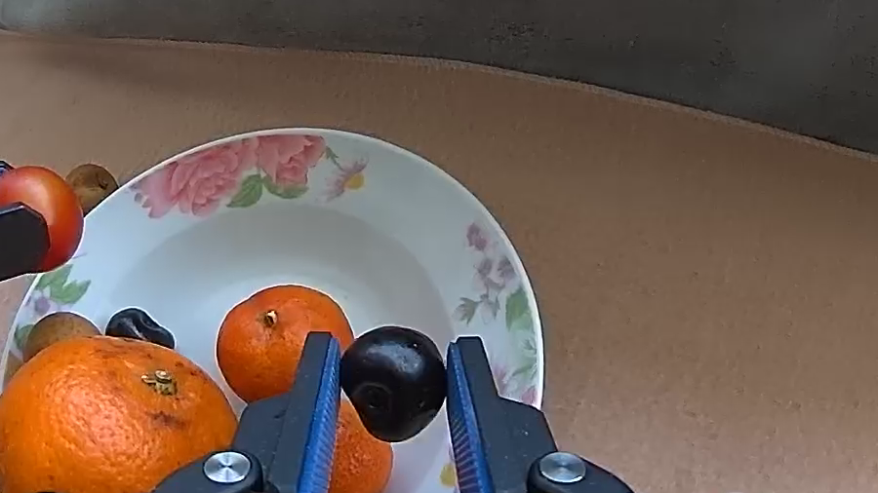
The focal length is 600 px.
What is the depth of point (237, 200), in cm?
21.8
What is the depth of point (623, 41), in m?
0.210
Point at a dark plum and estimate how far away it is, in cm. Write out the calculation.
Position in the image: (393, 383)
Edge pixels: (353, 406), (440, 354)
Apparent size = √((440 − 353)² + (406 − 354)²) = 101 px
Actual size ≈ 2.0 cm
Distance = focal length × actual size / apparent size = 600 × 2.0 / 101 = 11.9 cm
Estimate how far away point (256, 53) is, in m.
0.290
